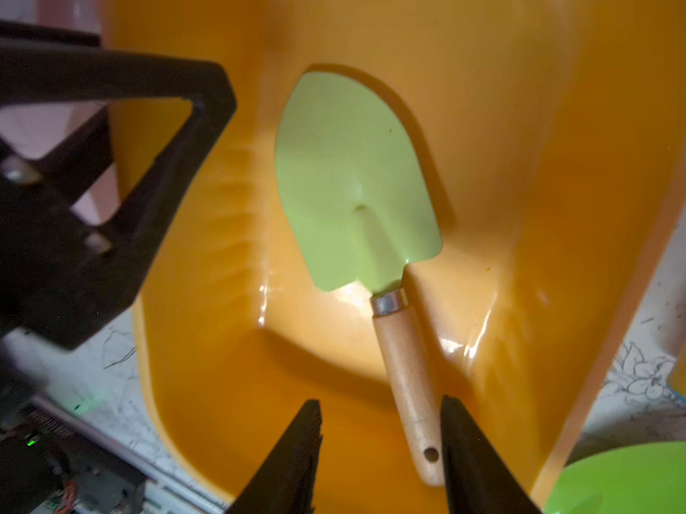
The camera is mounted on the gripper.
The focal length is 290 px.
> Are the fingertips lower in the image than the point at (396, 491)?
No
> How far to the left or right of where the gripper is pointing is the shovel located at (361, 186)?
Left: 0.011m
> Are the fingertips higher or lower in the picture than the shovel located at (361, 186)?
Lower
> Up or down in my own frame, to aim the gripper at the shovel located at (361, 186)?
Up
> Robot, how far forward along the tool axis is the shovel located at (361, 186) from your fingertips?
Around 0.074m
